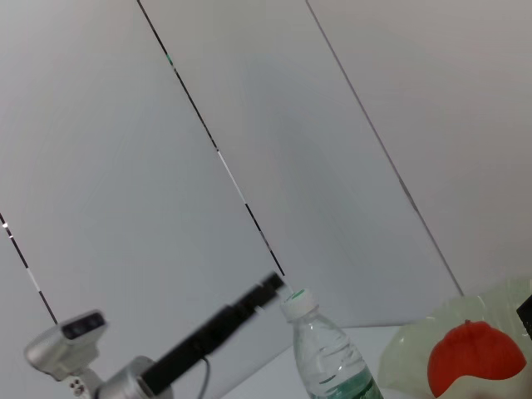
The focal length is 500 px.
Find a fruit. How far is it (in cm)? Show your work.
Pixel: (475, 357)
Opposite edges: (428, 364), (514, 342)
Apparent size = √((514 - 428)² + (364 - 342)²) = 89 px
Physical size ≈ 7.9 cm
Depth = focal length · physical size / apparent size = 500 · 7.9 / 89 = 44.4 cm
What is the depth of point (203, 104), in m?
0.978
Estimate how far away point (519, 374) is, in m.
0.411
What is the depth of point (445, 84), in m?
0.555
